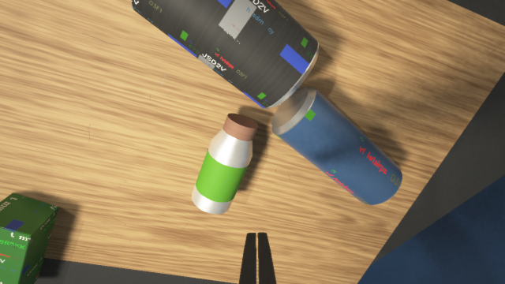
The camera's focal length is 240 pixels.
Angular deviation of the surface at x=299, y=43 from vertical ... 52 degrees
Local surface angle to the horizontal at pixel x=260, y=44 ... 6 degrees
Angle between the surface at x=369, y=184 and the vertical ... 81 degrees
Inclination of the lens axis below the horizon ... 65 degrees
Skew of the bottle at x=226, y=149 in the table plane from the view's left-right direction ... 68 degrees
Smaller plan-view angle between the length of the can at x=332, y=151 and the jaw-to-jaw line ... 41 degrees
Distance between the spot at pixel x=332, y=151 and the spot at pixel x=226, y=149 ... 9.1 cm
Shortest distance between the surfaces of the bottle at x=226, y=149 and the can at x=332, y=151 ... 1.2 cm
